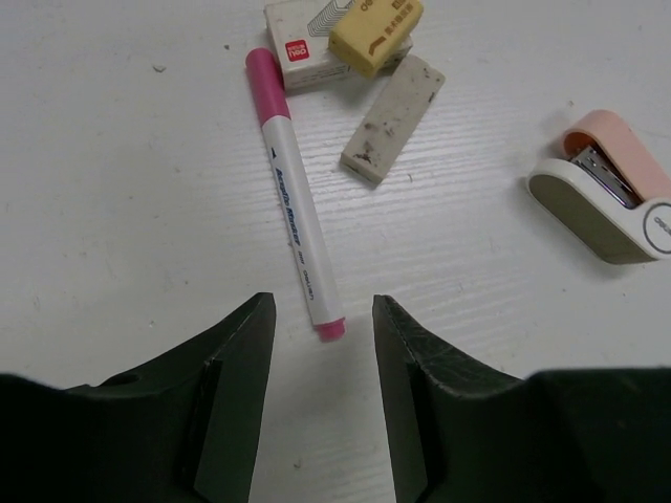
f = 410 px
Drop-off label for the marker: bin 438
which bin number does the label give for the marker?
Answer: bin 438
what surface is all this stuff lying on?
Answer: a plain white surface
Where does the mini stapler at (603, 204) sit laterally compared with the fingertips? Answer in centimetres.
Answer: right: 11.1
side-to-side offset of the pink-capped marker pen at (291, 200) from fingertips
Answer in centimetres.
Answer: left: 1.3
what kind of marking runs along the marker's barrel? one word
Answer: text
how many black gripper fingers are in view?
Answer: two
